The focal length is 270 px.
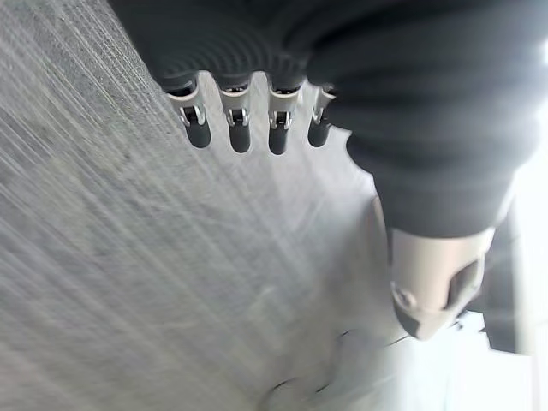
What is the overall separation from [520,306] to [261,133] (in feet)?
3.82

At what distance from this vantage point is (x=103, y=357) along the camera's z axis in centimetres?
60.2

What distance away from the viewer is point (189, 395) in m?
0.73

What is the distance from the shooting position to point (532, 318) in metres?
0.95

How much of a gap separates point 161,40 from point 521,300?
4.520 feet

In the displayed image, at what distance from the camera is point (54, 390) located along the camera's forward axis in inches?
21.29

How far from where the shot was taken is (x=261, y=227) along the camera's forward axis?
94.8cm

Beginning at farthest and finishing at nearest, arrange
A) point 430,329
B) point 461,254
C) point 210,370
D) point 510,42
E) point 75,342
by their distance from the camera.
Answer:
point 210,370, point 75,342, point 430,329, point 461,254, point 510,42

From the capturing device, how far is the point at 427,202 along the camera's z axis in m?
0.06

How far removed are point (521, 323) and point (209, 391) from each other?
1.11 m

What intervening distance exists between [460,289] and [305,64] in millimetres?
69

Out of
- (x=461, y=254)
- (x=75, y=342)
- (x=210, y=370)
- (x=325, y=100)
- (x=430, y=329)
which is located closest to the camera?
(x=461, y=254)

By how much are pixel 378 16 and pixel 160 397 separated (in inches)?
33.89

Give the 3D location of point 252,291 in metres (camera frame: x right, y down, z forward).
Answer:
(-0.091, 0.238, 0.897)

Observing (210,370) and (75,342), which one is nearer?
(75,342)

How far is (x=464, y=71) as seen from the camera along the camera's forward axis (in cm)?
4.6

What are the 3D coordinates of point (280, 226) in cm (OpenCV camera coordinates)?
(0.4, 2.3, 102.1)

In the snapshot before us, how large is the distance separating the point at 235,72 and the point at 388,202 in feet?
0.20

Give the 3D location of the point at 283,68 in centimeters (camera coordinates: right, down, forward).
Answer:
(0.1, -4.2, 7.5)

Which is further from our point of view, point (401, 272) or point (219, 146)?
point (219, 146)

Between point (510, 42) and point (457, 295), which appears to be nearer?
point (510, 42)

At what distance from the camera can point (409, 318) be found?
0.291 feet

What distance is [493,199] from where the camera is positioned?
5.8 centimetres
